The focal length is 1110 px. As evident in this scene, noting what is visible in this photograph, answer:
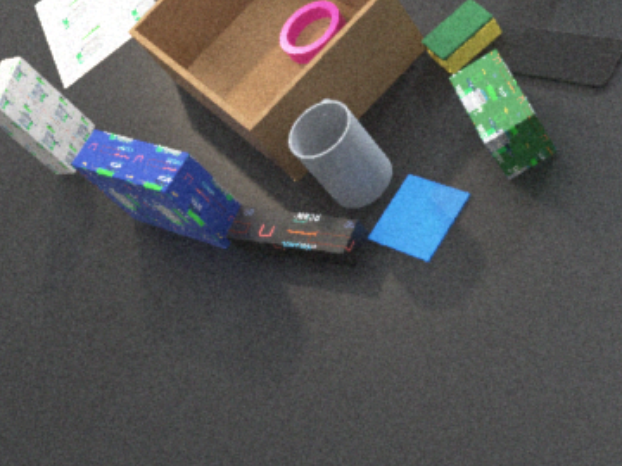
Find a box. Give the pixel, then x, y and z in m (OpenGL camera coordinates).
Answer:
[299,235], at (-0.014, -0.003, -1.385)

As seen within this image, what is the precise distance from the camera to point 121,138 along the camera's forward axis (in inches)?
58.93

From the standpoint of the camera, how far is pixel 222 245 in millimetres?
1487

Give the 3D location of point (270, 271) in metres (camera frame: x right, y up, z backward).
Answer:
(-0.052, -0.050, -1.428)

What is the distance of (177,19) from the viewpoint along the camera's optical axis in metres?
1.703

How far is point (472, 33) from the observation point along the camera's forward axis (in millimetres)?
1420

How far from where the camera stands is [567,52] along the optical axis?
1355 mm

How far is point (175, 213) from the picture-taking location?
145.9 centimetres

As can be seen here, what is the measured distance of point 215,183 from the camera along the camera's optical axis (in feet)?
4.757

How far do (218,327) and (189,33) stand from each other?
53.2 centimetres

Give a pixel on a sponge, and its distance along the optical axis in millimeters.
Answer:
(462, 37), 1425 millimeters

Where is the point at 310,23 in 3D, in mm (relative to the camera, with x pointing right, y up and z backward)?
(-1, 315, -1655)

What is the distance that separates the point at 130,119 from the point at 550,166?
74.8cm

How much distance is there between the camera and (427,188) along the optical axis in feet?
4.463
